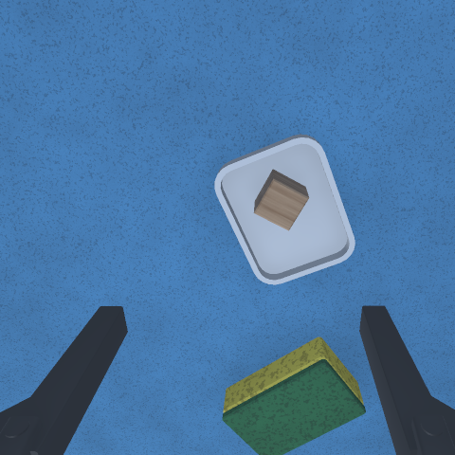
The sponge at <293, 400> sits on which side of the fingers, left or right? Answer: right
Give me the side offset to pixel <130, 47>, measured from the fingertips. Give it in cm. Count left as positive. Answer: +7.2
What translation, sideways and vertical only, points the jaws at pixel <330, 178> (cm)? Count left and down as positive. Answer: (-4.5, -0.7)
